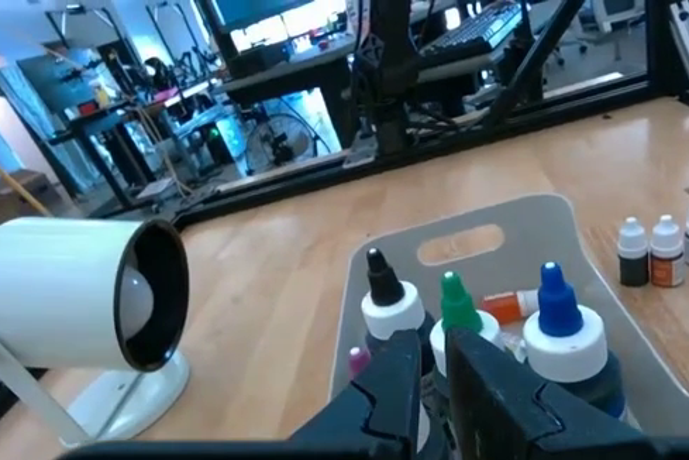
Which has fewer pixel columns between it and the image's right edge: the black-tipped bottle at (392, 308) or the blue-tipped bottle at (571, 359)?
1) the blue-tipped bottle 2) the black-tipped bottle
=> 1
If this photo were rotated 90 degrees counterclockwise, would the blue-tipped bottle at (571, 359) end up nearer the top or bottom?
1) top 2) bottom
=> 1
In a left-to-right scan of the image, is the tray at (533, 219) met before or after the midpoint?
1) before 2) after
=> 2
